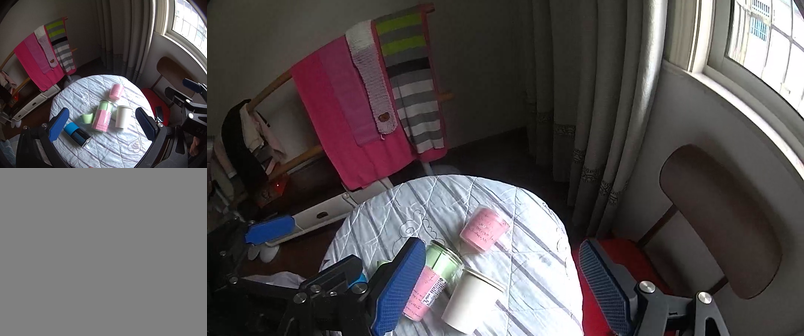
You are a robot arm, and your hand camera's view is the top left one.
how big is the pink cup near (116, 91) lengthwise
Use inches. 3.4 in
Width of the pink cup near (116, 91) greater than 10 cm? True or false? false
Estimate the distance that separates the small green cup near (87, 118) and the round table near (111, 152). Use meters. 0.196 m
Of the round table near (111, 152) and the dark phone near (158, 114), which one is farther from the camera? the dark phone
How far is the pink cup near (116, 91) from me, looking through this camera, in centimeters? 37.5 cm
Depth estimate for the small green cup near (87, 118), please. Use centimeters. 31.6 cm
